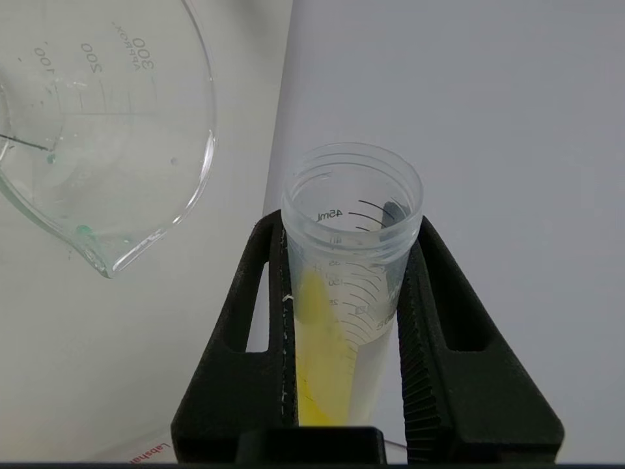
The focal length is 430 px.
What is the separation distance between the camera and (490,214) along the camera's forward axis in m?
0.331

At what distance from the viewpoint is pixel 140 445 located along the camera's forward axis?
0.257 metres

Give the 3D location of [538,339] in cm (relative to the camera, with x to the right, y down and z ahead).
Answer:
(16.5, 7.7, 31.0)

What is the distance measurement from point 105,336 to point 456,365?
0.716ft

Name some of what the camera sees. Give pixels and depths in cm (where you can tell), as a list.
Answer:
- beaker (81, 130)
- tube (351, 260): 9.7 cm

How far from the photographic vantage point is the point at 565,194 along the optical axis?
31.3 centimetres

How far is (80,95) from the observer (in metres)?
0.164

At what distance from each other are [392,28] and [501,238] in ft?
0.671

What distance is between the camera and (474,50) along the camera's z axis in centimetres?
34.7

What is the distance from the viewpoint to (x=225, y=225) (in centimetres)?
33.7

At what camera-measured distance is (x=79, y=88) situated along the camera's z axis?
162 millimetres

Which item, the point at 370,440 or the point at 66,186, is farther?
the point at 66,186

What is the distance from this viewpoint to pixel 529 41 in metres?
0.332

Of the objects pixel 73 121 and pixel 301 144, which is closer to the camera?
pixel 73 121

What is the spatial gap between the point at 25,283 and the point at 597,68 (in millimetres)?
391

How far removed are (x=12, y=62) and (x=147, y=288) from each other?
0.141 metres

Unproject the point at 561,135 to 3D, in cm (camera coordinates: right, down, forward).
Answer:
(18.6, -7.3, 31.8)

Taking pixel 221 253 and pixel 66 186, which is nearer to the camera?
pixel 66 186
